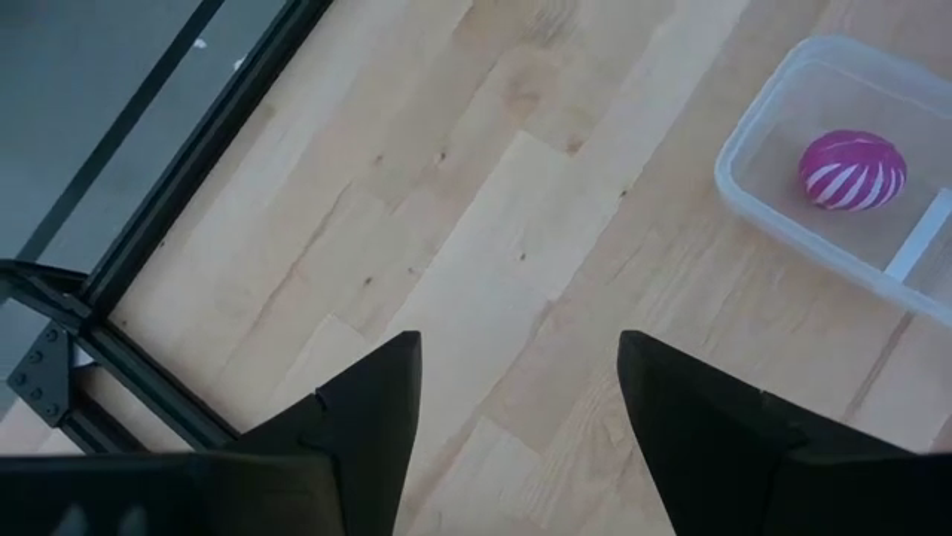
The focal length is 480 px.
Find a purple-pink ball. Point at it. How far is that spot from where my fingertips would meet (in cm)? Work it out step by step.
Where the fingertips would meet: pixel (524, 357), depth: about 11.0 cm
Purple-pink ball: pixel (851, 163), depth: about 27.6 cm
Ahead = object depth - fingertip depth = 27.6 - 11.0 = 16.6 cm
Right of the fingertips: about 20.5 cm
Down from the fingertips: about -8.3 cm
Total distance = sqrt(ahead^2 + right^2 + down^2) = sqrt(16.6^2 + 20.5^2 + (-8.3)^2) = 27.7 cm
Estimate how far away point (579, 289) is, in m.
0.336
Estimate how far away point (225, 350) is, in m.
0.371
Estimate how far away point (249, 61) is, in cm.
39.0
